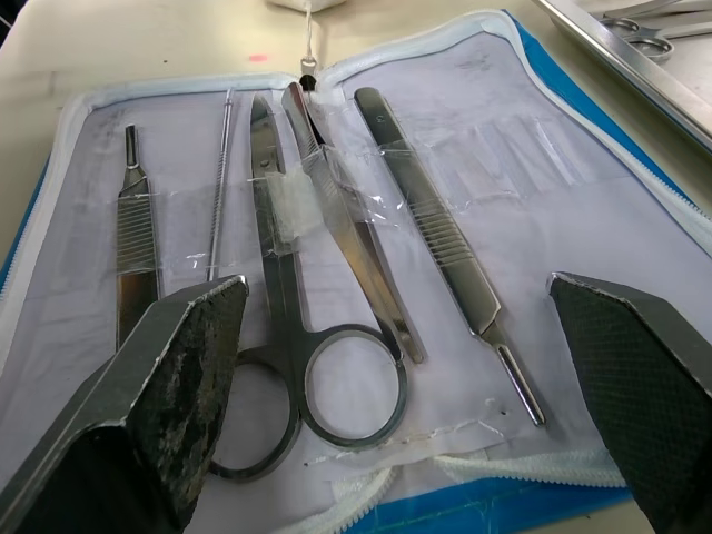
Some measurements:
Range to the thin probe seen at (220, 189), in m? It's 0.131 m away.
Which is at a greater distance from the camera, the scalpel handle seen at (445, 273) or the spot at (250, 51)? The spot at (250, 51), by depth.
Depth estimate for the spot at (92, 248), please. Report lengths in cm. Around 12.1 cm.
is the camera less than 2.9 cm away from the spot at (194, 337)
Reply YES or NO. NO
